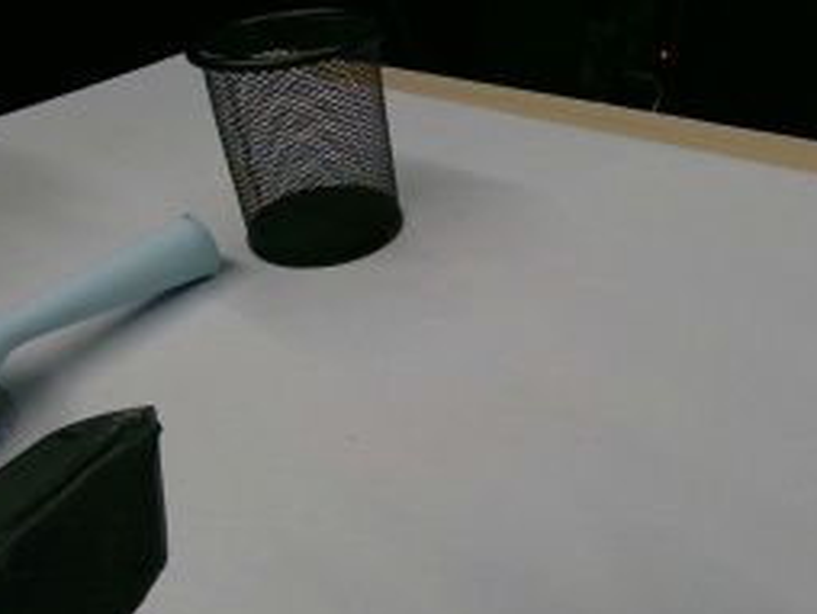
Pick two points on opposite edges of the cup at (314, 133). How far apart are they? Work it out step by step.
Physical size: about 7.6 cm
Endpoints: (229, 162), (385, 111)
Size in the image = sqrt((385 - 229)^2 + (162 - 111)^2) = 164 px
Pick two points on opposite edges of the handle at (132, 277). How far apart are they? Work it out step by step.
Physical size: about 10.3 cm
Endpoints: (1, 343), (211, 238)
Size in the image = sqrt((211 - 1)^2 + (343 - 238)^2) = 235 px
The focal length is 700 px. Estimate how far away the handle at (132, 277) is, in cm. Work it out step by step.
Distance = focal length * physical size / size in the image = 700 * 10.3 / 235 = 30.7 cm
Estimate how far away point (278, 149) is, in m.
0.311
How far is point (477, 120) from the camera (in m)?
0.473
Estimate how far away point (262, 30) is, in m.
0.335
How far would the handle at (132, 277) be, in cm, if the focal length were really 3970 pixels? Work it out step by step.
Distance = focal length * physical size / size in the image = 3970 * 10.3 / 235 = 174.0 cm
